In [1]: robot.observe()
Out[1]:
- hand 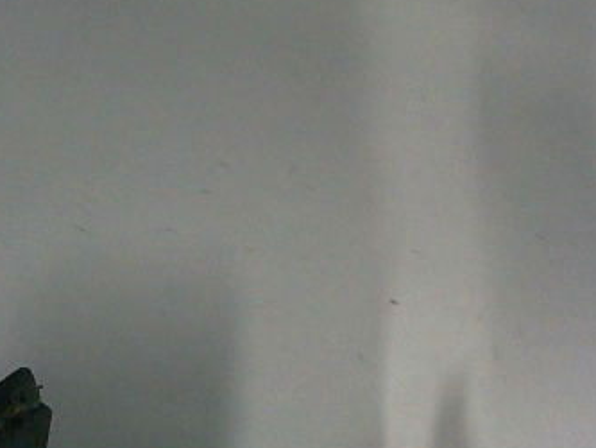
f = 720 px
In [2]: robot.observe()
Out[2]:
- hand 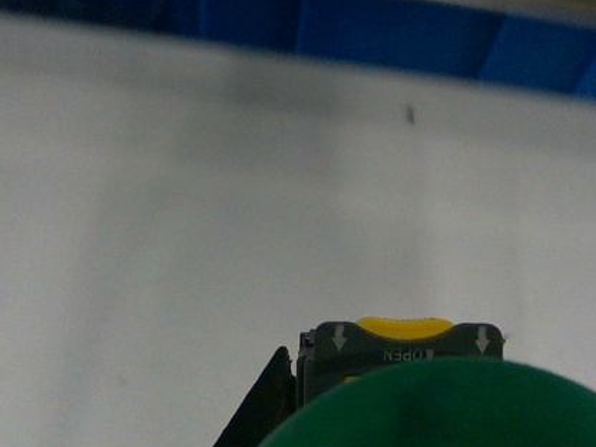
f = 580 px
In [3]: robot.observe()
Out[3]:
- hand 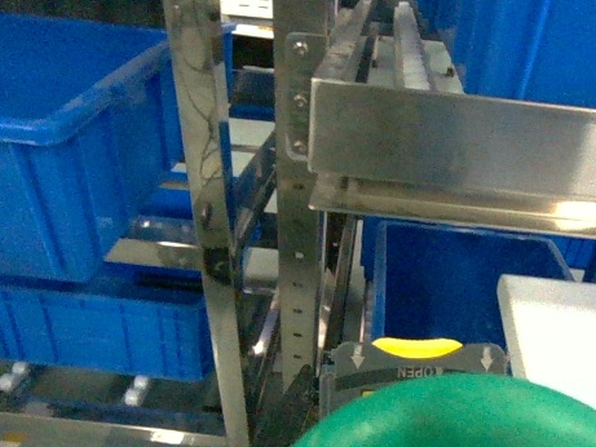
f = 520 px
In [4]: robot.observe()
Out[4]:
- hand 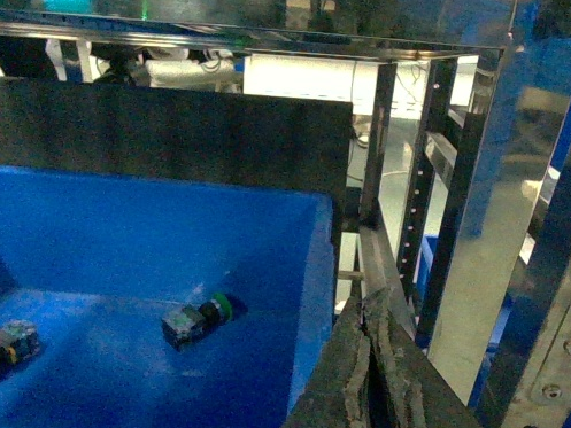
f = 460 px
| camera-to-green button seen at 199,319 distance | 52.8 cm |
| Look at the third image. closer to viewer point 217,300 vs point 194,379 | point 217,300 |
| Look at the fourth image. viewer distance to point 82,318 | 57.6 cm |
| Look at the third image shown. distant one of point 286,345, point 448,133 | point 286,345 |
